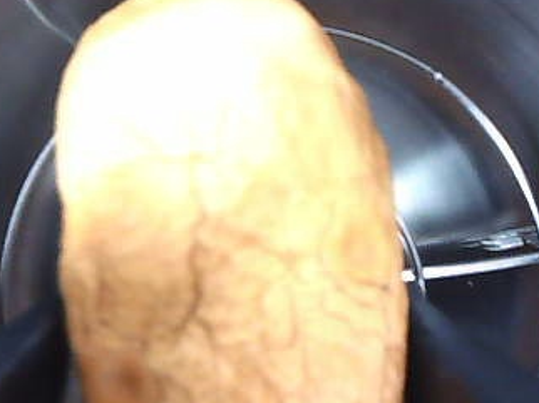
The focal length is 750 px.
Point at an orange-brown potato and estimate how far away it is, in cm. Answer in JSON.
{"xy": [225, 271], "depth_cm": 9.5}
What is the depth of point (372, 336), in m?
0.10
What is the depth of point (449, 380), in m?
0.09
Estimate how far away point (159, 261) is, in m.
0.10
